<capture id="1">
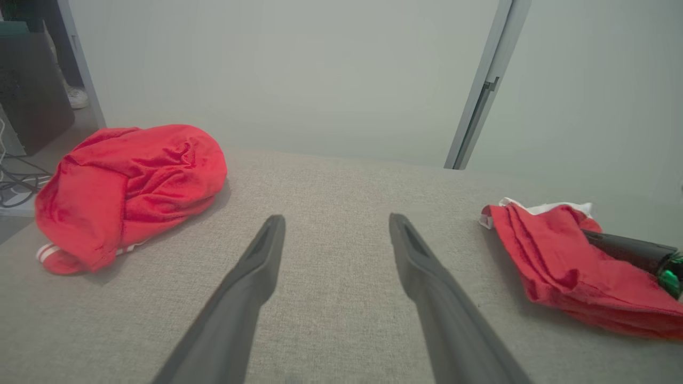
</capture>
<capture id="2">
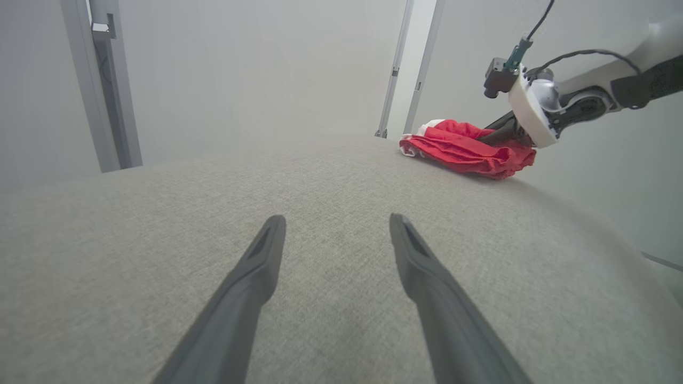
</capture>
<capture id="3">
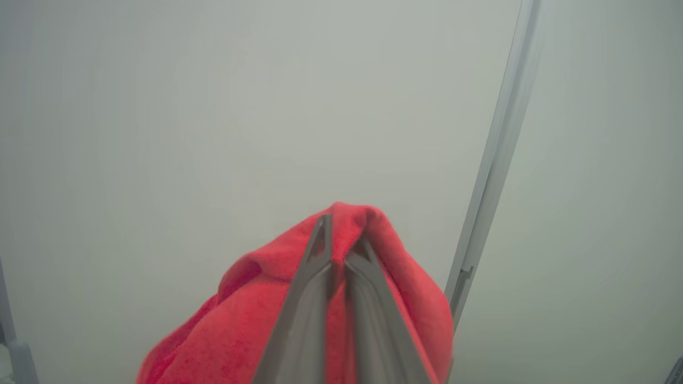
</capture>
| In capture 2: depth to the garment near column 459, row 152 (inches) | 14.7 |
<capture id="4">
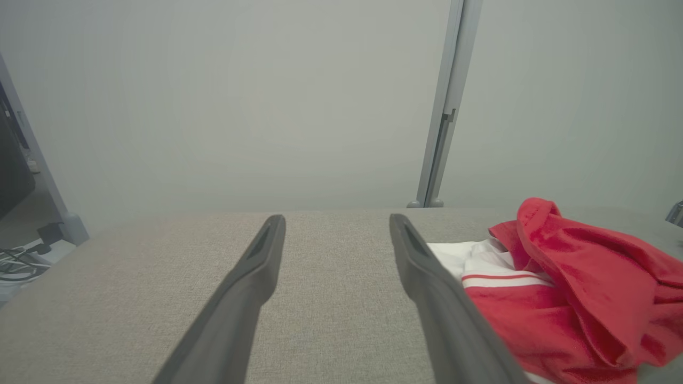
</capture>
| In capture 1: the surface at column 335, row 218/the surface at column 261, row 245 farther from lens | surface at column 335, row 218 |
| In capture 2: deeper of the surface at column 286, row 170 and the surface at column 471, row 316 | surface at column 286, row 170 |
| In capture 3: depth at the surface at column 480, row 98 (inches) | 21.4 |
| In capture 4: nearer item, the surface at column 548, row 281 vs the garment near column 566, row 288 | garment near column 566, row 288 |
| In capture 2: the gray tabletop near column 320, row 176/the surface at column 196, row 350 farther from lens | gray tabletop near column 320, row 176 |
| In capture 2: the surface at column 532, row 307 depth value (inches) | 6.3 |
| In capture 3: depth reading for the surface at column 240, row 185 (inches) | 20.0 |
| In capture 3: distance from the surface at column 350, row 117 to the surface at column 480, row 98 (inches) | 11.0 |
